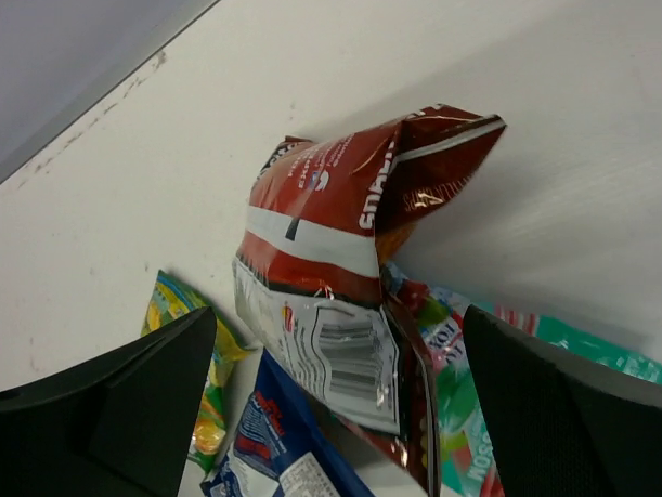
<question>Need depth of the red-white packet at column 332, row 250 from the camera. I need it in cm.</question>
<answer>around 15.5 centimeters</answer>
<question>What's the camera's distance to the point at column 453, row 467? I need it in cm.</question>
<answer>around 26.5 centimeters</answer>
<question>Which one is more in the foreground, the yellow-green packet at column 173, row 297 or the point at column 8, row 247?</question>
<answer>the yellow-green packet at column 173, row 297</answer>
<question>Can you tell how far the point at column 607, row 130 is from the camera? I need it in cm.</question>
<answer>around 23.8 centimeters</answer>
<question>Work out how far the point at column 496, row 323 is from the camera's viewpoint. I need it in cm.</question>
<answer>around 12.1 centimeters</answer>
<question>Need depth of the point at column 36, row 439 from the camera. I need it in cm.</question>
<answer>around 6.3 centimeters</answer>
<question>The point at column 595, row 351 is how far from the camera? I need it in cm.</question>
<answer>around 22.1 centimeters</answer>
